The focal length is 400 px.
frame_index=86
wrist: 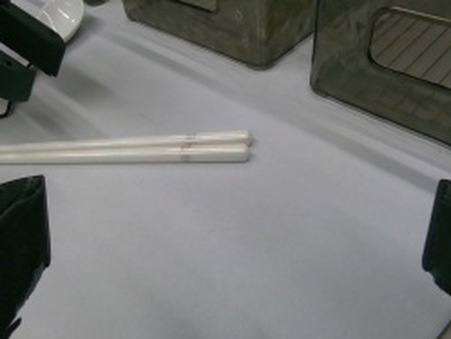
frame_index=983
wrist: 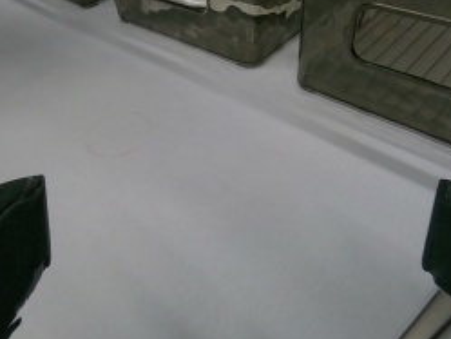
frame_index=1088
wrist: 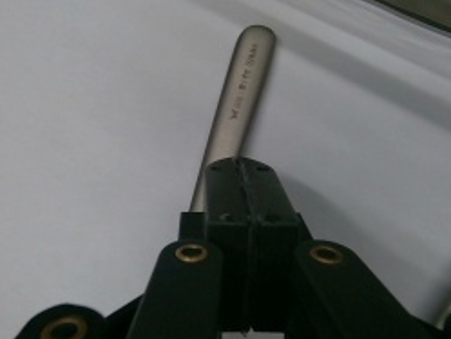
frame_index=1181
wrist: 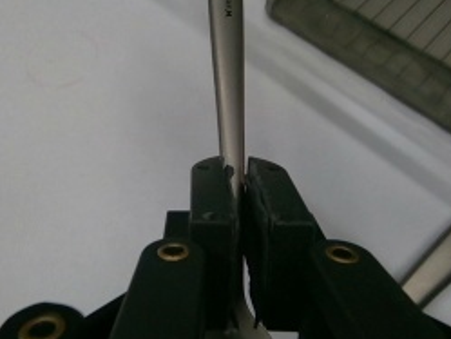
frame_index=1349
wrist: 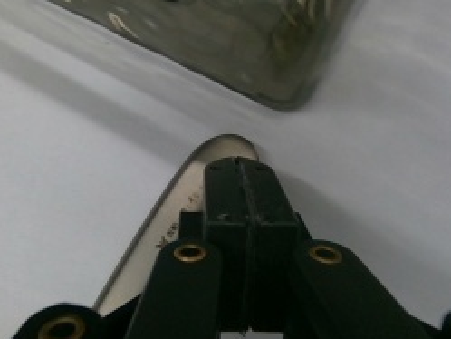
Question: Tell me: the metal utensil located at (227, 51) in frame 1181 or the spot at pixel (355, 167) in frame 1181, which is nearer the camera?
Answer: Pretty sure it's the metal utensil located at (227, 51) in frame 1181.

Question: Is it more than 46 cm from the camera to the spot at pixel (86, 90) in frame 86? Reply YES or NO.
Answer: NO

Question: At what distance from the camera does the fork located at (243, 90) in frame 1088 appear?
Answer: Looks like 12.8 cm.

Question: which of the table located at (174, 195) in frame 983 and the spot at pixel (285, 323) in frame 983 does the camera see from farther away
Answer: Farther: the table located at (174, 195) in frame 983

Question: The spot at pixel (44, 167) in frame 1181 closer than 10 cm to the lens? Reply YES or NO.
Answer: NO

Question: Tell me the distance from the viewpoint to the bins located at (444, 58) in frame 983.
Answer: Around 25.1 cm.

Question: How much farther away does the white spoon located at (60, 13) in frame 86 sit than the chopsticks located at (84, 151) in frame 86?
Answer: Close to 9.6 cm.

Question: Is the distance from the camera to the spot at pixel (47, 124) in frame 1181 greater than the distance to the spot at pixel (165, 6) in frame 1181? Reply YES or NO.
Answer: NO

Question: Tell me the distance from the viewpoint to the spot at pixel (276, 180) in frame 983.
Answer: Roughly 19.7 cm.

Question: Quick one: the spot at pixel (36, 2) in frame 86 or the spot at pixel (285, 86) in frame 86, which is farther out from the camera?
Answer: Farther: the spot at pixel (36, 2) in frame 86

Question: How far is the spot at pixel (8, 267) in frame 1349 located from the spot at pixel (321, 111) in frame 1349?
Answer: Around 10.1 cm.

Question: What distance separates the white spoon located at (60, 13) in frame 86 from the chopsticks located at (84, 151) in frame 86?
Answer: 16.4 cm

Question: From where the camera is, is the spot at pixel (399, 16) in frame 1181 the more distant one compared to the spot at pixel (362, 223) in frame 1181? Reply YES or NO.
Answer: YES

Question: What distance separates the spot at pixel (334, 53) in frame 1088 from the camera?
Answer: Depth: 13.1 cm.

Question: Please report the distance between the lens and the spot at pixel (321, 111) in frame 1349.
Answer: Approximately 12.2 cm.

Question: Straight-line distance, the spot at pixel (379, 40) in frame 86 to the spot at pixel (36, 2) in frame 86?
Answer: Straight line: 31.3 cm.

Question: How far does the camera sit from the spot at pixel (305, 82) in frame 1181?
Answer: About 19.8 cm from the camera.

